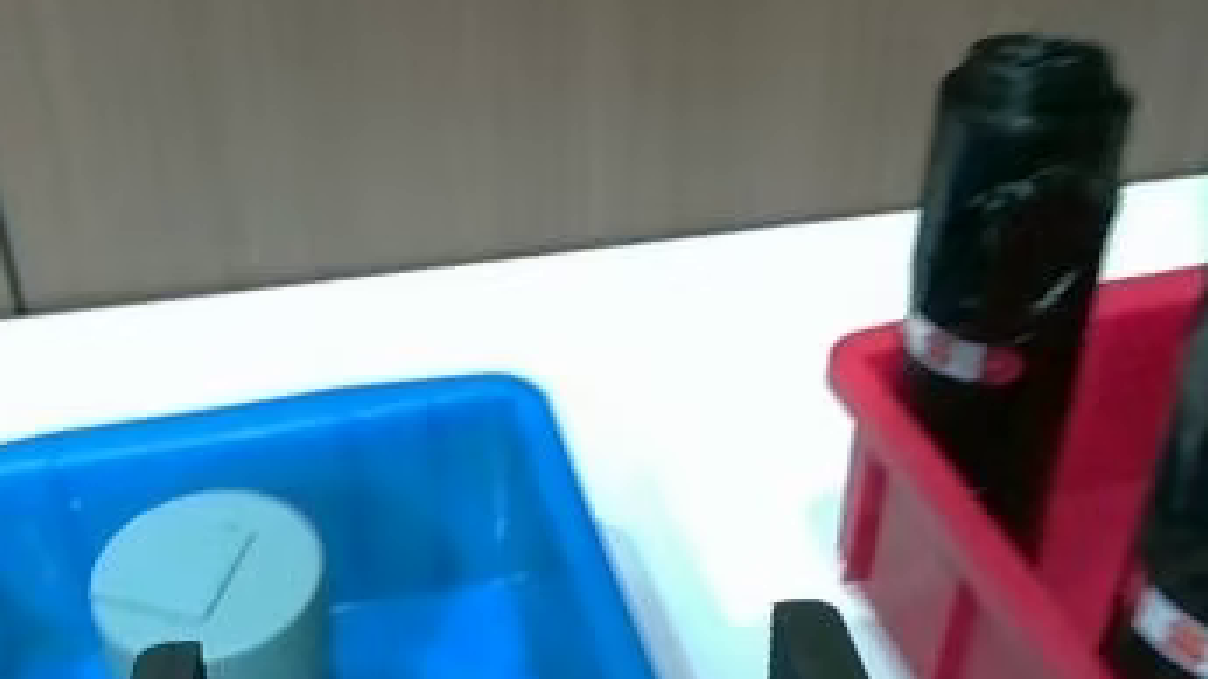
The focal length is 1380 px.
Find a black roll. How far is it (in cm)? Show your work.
Position in the image: (1031, 127)
Edges: (914, 272), (1091, 300)
Apparent size = √((1091 − 914)² + (300 − 272)²) = 179 px
Real size ≈ 3.9 cm
Distance from the camera = focal length × real size / apparent size = 1380 × 3.9 / 179 = 30.1 cm
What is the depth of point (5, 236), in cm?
50.7
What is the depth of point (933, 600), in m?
0.34
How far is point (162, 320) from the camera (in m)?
0.52
